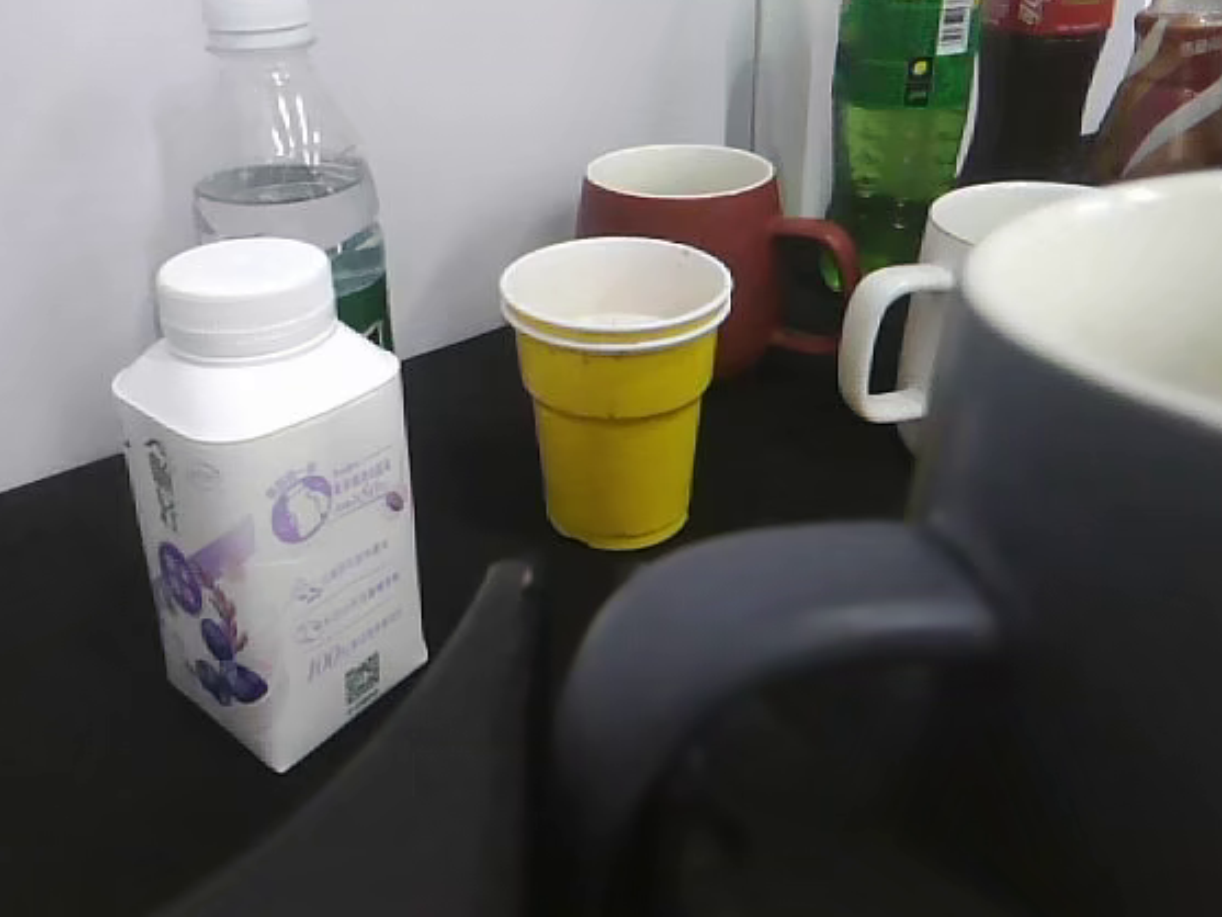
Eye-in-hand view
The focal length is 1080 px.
In this image, is the white milk carton narrower than 3 cm? Return a boolean.

False

How far into the scene is the white milk carton, counting from the camera (centimeters)? Leave out the unit.

24.1

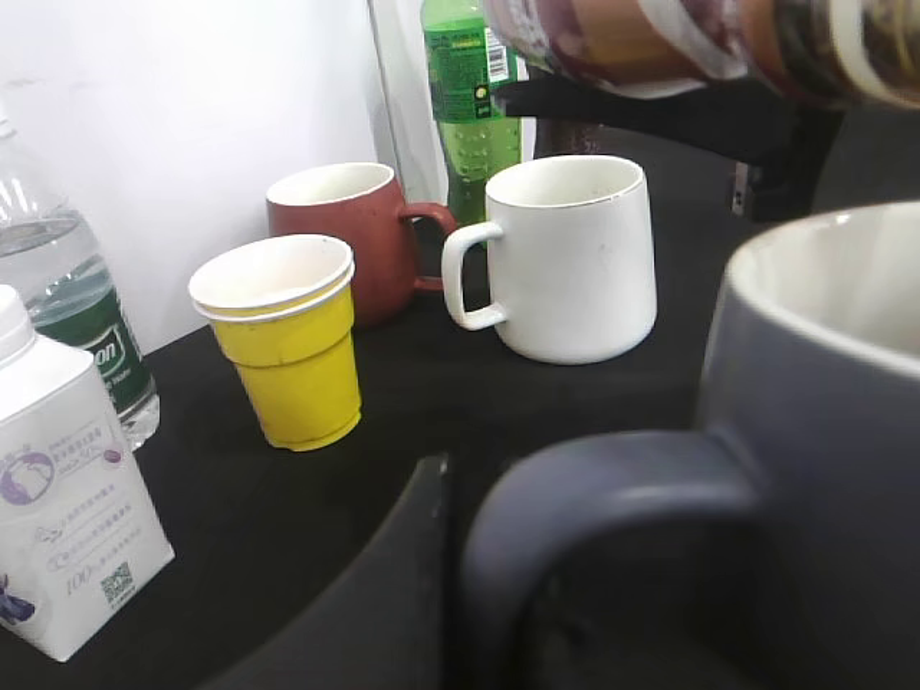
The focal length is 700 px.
In this image, is the white mug near (567, 260) narrower than 5 cm? Return a boolean.

False

How far into the scene is the brown mug near (345, 229), counting from the camera (centimeters)? Leave out the unit.

39.4

